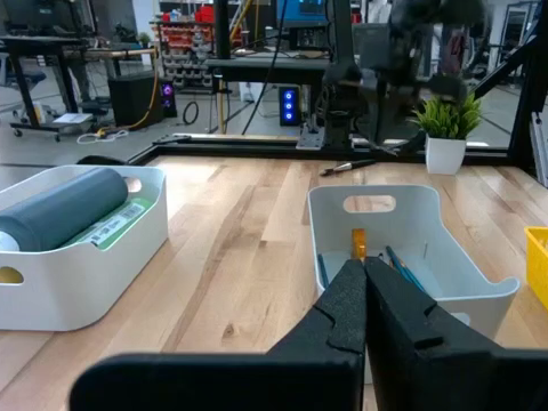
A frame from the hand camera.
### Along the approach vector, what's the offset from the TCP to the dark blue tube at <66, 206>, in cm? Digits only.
21.8

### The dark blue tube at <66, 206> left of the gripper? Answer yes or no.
yes

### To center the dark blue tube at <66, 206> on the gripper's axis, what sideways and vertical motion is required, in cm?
left by 24.8, down by 5.6

